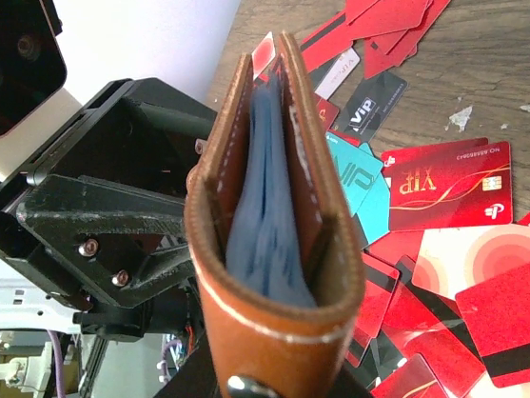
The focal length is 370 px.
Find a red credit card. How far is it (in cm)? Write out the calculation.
Pixel: (455, 189)
Endpoints: (391, 190), (511, 182)
Size in pixels = sqrt((511 - 391)**2 + (190 - 182)**2) = 120 px
Physical size ~ 8.3 cm
Distance = focal length * physical size / size in pixels = 370 * 8.3 / 120 = 25.6 cm
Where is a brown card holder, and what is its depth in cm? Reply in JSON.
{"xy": [278, 352], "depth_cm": 3.7}
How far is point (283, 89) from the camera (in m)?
0.07
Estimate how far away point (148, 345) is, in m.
0.64
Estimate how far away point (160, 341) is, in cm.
60.3
